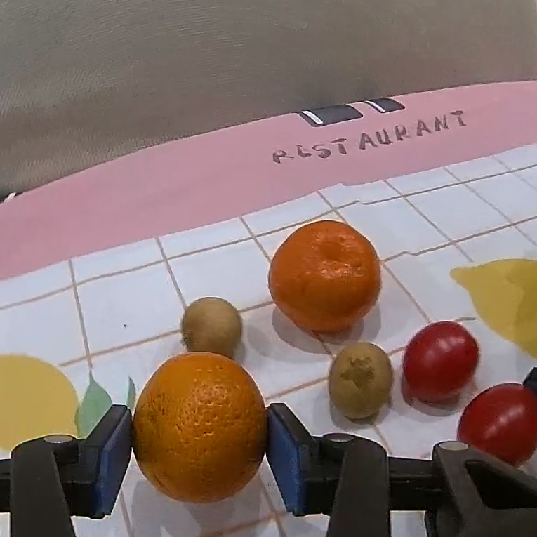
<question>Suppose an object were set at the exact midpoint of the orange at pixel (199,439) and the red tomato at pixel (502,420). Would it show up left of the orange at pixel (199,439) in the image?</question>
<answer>No</answer>
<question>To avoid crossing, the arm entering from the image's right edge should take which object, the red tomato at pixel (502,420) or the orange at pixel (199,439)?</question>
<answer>The red tomato</answer>
